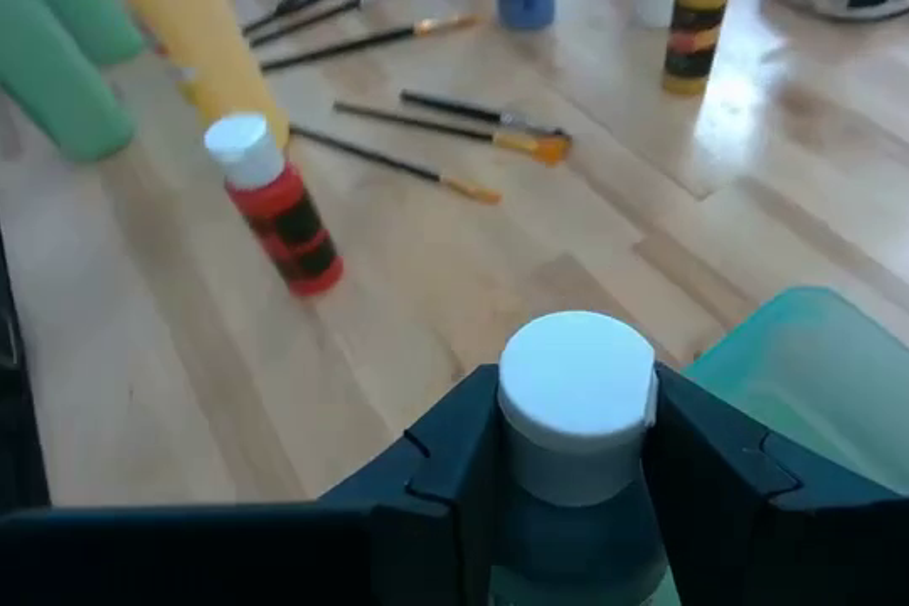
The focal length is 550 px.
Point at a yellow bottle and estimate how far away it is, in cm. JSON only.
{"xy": [192, 26], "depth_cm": 29.5}
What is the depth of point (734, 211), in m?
0.326
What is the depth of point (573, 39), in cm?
43.8
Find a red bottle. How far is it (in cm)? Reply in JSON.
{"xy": [265, 184], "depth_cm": 24.5}
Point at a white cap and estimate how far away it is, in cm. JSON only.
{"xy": [238, 140], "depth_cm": 23.3}
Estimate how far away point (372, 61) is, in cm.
43.6
